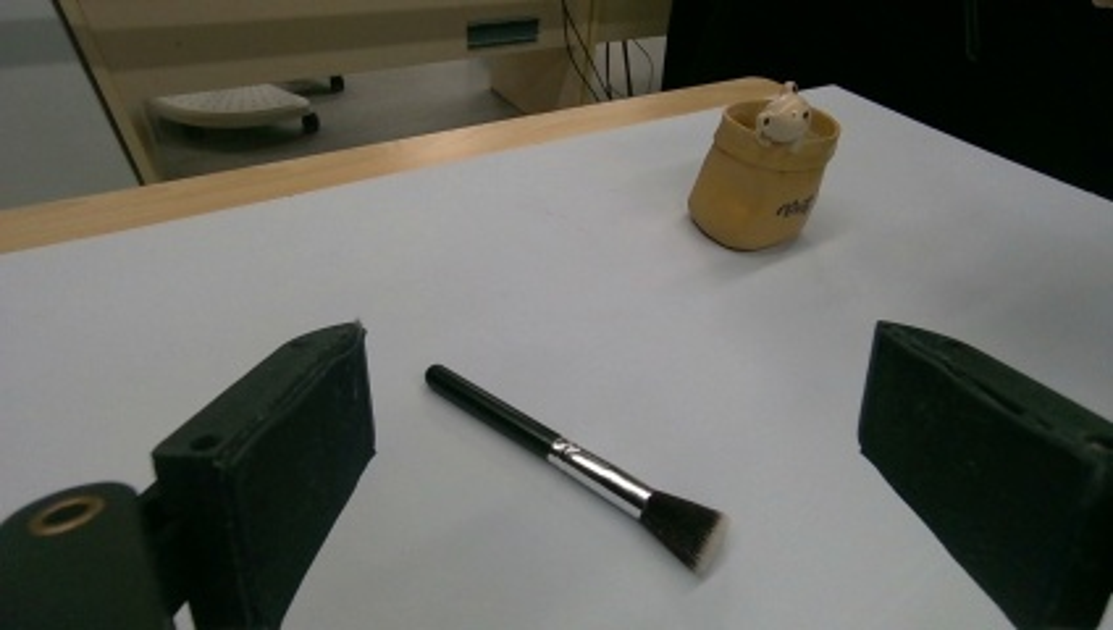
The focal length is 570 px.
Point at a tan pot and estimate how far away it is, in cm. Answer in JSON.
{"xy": [754, 190], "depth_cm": 35.4}
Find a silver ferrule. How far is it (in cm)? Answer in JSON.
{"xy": [586, 465], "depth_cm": 23.7}
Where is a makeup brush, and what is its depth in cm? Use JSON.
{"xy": [686, 523], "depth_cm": 21.7}
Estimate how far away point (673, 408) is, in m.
0.28
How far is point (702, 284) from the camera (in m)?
0.35
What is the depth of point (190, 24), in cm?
115.8
